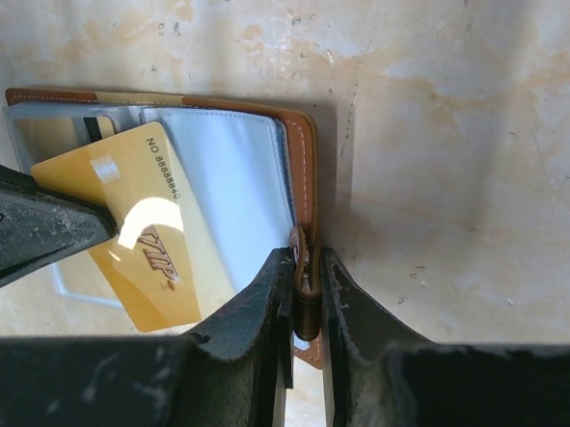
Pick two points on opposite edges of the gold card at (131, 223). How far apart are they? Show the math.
True size ~ 8.6 cm
Edge pixels: (94, 143), (178, 325)
Apparent size = sqrt((178 - 94)**2 + (325 - 143)**2) = 200 px
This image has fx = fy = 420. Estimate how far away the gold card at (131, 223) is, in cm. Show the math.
Depth = focal length * true size / apparent size = 420 * 8.6 / 200 = 18.1 cm
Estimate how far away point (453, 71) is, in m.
0.112
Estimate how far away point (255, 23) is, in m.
0.131
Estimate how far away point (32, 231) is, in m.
0.156
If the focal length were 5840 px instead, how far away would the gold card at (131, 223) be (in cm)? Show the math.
Depth = focal length * true size / apparent size = 5840 * 8.6 / 200 = 251.1 cm
